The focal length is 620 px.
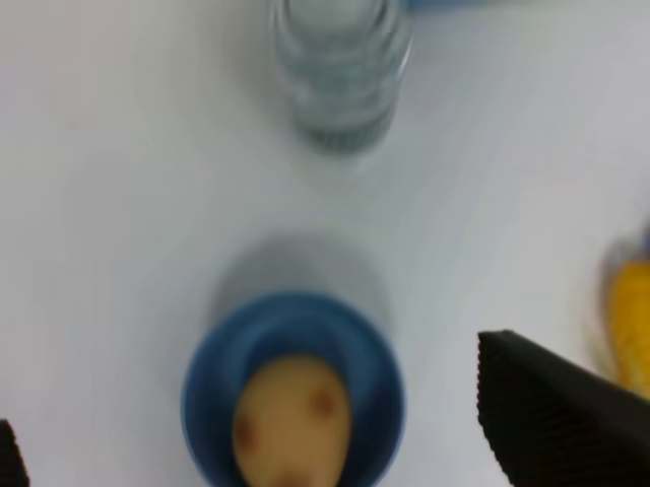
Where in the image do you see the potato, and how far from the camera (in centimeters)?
(293, 420), 31.8 centimeters

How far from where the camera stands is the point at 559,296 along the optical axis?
0.364m

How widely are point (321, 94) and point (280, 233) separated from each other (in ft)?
0.347

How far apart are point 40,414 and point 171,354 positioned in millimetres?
96

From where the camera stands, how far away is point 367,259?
38.2 centimetres

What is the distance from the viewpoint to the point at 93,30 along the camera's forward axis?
42.7cm

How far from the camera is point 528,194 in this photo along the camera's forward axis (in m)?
0.372

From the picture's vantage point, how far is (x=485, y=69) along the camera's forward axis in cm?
38.5

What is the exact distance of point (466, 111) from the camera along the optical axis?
38.4 centimetres

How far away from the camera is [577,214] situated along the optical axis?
14.42 inches

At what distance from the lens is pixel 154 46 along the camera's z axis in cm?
41.9

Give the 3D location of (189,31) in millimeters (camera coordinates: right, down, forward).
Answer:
(-92, -142, 417)

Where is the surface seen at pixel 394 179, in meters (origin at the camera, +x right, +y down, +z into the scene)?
(0.042, -0.041, 0.385)

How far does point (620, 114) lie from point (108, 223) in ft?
1.073

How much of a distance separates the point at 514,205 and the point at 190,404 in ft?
0.728
